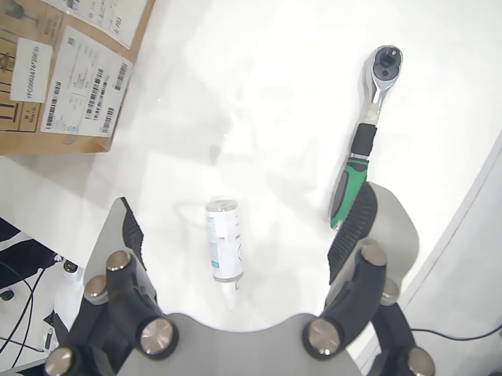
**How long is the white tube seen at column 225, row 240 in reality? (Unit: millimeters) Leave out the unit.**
140

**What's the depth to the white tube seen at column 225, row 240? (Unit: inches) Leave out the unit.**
10.5

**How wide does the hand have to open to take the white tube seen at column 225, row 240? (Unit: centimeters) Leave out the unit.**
3.9

